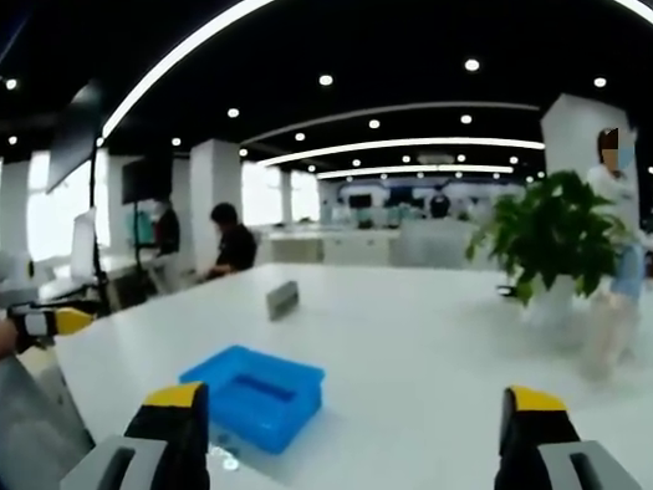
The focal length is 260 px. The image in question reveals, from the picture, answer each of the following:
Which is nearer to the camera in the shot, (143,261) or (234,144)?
(143,261)

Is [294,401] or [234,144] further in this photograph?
[234,144]

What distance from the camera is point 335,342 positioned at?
49.1 cm

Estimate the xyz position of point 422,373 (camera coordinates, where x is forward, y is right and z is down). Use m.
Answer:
(0.354, 0.146, 0.200)

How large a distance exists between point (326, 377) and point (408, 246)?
1.41 meters

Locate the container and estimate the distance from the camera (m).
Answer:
[253, 394], 0.325 m

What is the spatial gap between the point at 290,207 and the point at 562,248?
17.393 ft

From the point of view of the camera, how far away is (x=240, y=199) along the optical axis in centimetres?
433.7

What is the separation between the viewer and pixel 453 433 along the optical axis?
0.714ft

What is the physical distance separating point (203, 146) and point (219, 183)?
723 millimetres

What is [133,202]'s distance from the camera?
154.1 centimetres

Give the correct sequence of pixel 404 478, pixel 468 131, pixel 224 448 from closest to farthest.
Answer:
pixel 404 478, pixel 224 448, pixel 468 131

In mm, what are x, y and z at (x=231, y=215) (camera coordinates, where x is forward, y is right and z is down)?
(2124, -802, -252)

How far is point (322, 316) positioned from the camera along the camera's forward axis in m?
0.63

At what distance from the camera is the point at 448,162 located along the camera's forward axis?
4.47m

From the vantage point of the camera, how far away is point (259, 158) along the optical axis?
524.3 centimetres

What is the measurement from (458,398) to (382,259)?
2.44m

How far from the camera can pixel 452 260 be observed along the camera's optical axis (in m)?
1.51
